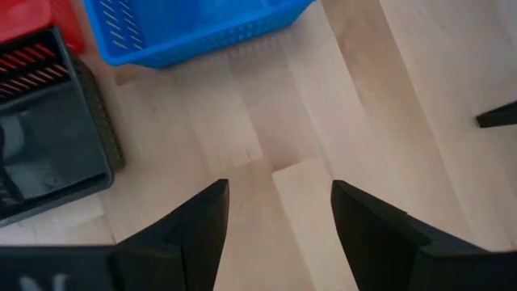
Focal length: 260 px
which direction does the blue basket at (153, 32) need to go to line up with the gripper, right or left as seen in the picture?
[a] left [b] right
=> [b]
Someone wants to drag the black basket at (61, 158) to the blue basket at (153, 32). Do they drag it right or left in the picture?
[a] left [b] right
=> [b]
In screen terms, is the black basket at (61, 158) up or down from the blue basket at (153, 32)?
[a] up [b] down
=> [b]
